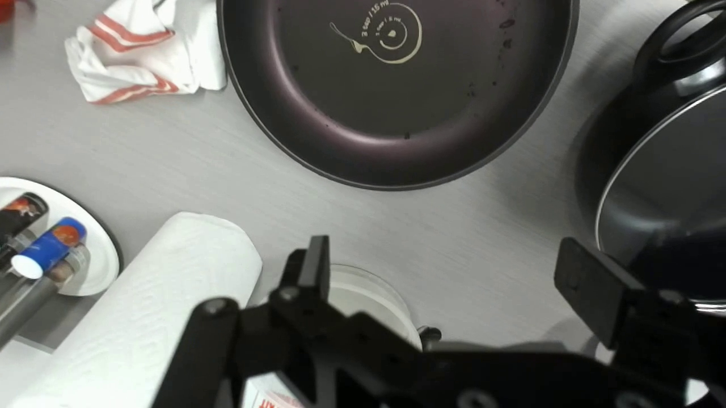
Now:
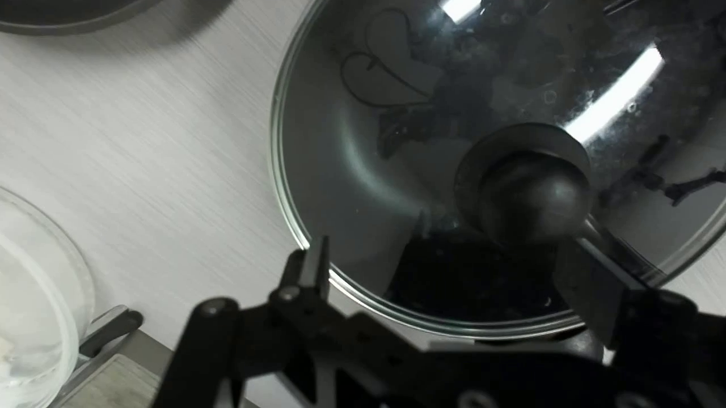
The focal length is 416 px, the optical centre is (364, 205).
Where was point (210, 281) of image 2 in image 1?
[490, 300]
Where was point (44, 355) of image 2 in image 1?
hidden
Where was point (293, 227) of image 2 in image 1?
hidden
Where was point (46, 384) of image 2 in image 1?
hidden
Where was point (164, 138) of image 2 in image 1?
[463, 217]
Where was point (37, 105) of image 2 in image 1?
[382, 214]
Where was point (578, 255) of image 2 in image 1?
on the gripper
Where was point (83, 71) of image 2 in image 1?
[413, 189]
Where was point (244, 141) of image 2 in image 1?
[519, 208]
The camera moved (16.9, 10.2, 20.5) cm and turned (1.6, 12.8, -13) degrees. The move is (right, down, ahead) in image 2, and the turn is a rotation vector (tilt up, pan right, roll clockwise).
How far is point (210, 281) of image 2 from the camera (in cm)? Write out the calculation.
In image 1: (490, 300)
Lens distortion: small
With the camera's turn undone = (490, 300) rotated by (-1.6, -12.8, 13) degrees = (370, 324)
Disparity in x = 370 - 210 = 160 px
Pixels from centre = 370 - 364 = 6 px
Depth = (focal length * move right - pixels from centre * move ahead) / disparity = (416 * 16.9 - 6 * 20.5) / 160 = (7030.4 - 123) / 160 = 6907.4 / 160 = 43.2 cm
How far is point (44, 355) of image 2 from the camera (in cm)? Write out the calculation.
In image 1: hidden, so can't triangulate
Depth: about 47.1 cm
